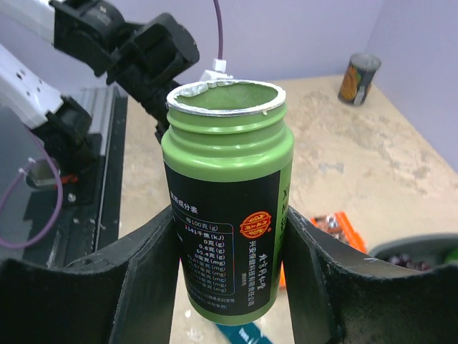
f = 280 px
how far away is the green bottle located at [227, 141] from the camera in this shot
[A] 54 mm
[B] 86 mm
B
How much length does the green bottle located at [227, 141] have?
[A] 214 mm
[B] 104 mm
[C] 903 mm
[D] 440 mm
B
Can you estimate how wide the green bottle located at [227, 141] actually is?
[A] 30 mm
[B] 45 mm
B
